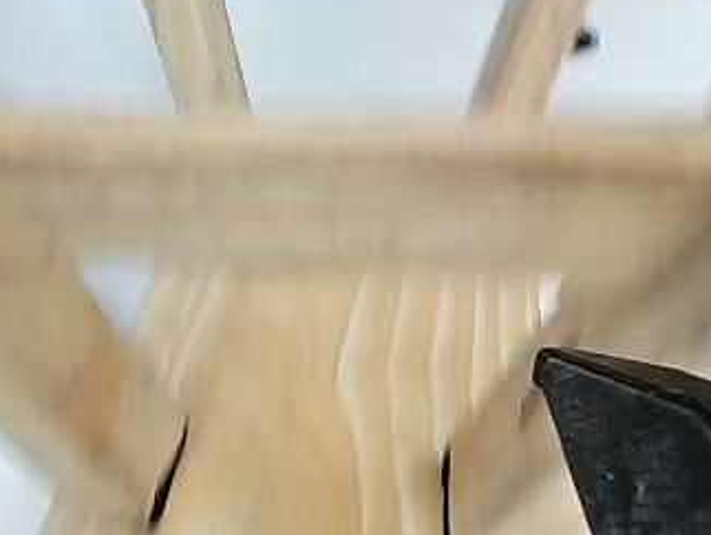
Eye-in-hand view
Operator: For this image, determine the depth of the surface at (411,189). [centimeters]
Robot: Estimated at 9.6 cm.
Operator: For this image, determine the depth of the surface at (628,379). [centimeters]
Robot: Estimated at 8.7 cm.
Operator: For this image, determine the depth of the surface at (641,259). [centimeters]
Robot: Estimated at 10.6 cm.
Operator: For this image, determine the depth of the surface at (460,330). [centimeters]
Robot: Estimated at 25.7 cm.
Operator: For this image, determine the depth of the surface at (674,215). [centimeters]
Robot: Estimated at 10.0 cm.
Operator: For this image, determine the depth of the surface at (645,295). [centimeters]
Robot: Estimated at 11.4 cm.
